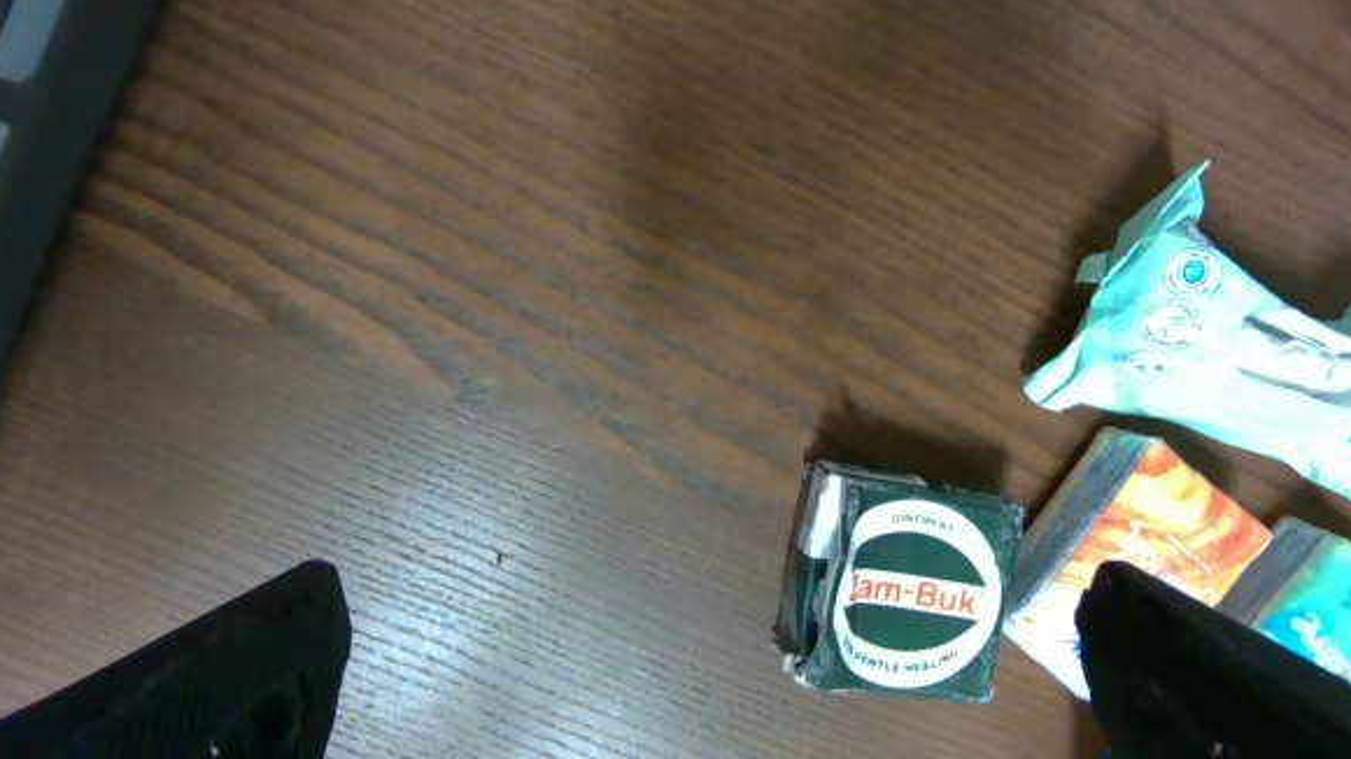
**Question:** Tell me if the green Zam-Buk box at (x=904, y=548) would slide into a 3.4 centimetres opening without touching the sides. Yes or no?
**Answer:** No

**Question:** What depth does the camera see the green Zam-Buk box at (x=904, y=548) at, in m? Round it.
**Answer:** Roughly 0.22 metres

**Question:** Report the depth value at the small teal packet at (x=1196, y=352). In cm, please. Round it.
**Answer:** Roughly 21 centimetres

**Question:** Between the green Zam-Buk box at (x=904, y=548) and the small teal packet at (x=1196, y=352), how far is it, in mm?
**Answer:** Roughly 99 millimetres

